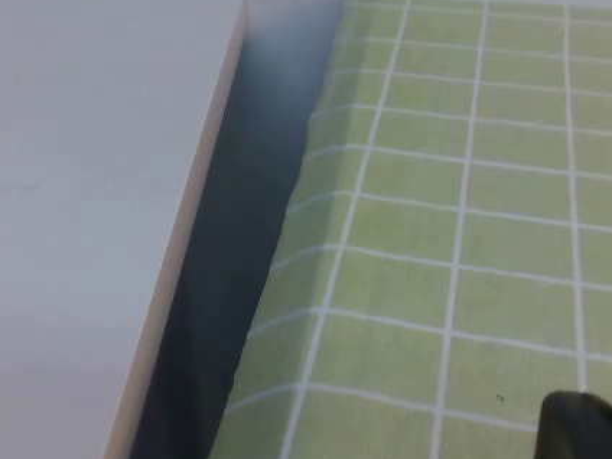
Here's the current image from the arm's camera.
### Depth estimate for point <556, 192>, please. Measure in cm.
40.7 cm.

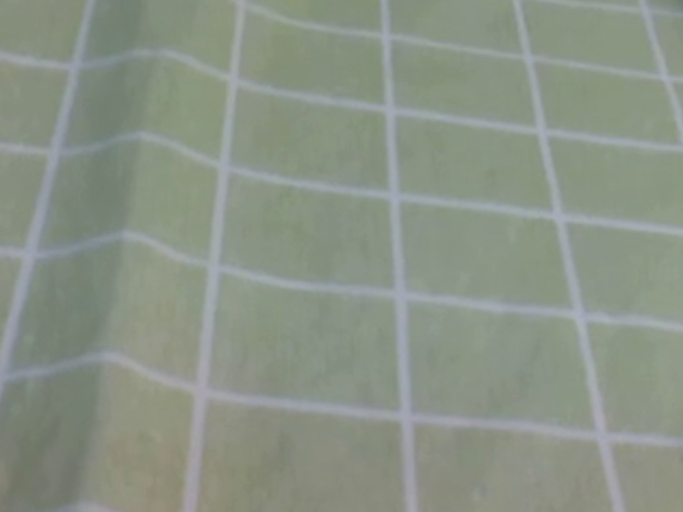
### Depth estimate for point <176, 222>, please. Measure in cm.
36.0 cm.

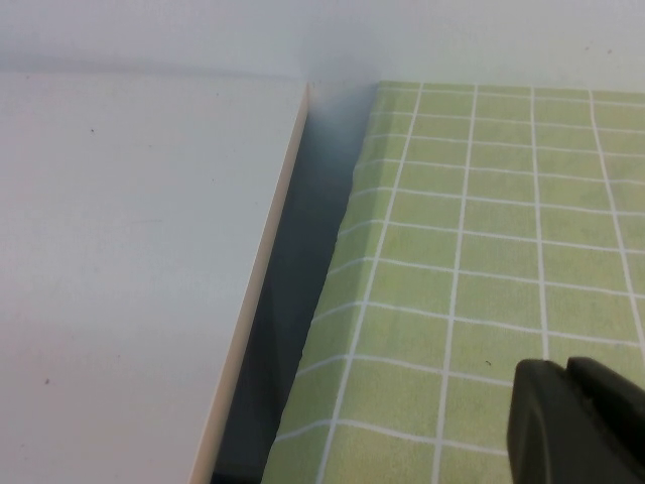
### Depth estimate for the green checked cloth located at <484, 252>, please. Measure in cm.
37.5 cm.

